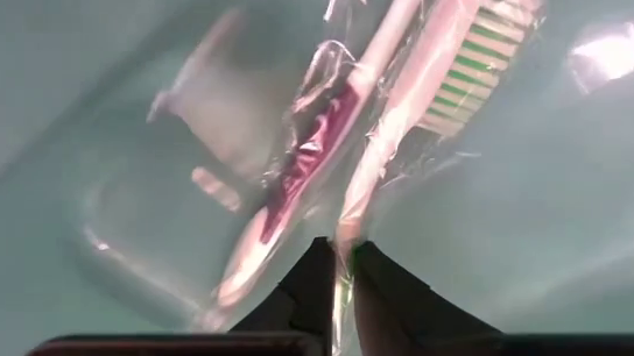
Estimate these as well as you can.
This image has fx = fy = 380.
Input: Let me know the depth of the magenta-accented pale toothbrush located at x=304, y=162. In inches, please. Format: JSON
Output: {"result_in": 4.4}
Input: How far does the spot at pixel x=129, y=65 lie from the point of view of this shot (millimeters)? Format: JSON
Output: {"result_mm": 100}
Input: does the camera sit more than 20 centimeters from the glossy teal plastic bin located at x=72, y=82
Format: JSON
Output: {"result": false}
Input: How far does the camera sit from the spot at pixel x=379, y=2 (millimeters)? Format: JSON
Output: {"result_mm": 87}
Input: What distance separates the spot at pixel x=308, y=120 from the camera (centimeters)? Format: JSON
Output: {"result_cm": 10.6}
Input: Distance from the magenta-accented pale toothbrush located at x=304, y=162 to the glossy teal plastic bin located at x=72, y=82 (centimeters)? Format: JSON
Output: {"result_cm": 6.9}
